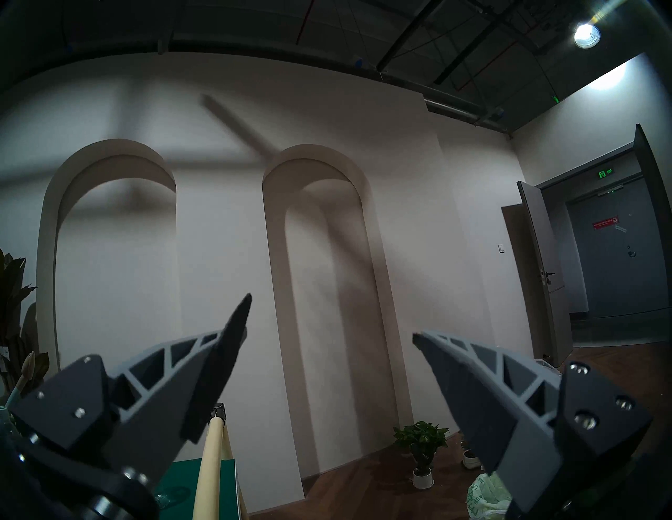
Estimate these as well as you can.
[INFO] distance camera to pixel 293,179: 74 inches.
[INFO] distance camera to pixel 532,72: 134 inches.
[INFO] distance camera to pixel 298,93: 72 inches.
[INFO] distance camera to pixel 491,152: 118 inches.
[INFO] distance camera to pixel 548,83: 126 inches.
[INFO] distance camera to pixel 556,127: 105 inches.
